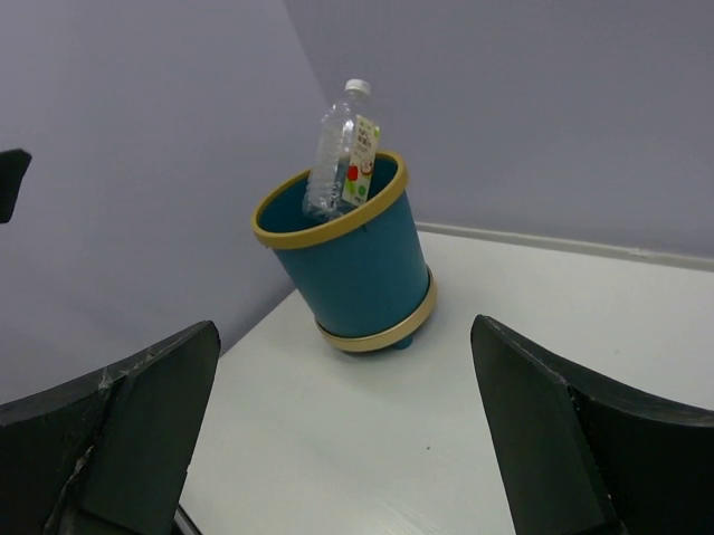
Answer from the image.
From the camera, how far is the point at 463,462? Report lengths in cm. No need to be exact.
It's about 53 cm away.
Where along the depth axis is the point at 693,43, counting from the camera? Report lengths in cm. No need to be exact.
About 51 cm from the camera.
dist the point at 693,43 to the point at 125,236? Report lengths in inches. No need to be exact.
I'd say 34 in.
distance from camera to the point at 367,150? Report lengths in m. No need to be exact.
Somewhere near 0.67 m.
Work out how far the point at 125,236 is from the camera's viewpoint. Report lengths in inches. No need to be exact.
30 in or so.
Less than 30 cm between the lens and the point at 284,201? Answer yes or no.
no
